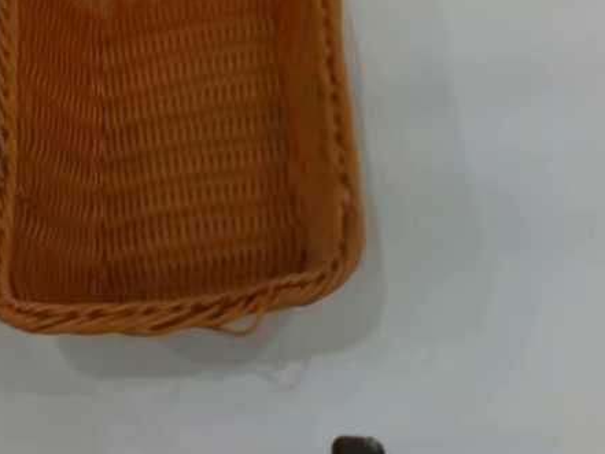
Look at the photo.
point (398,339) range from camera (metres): 0.47
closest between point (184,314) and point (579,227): point (184,314)
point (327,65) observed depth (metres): 0.44
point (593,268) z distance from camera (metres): 0.47
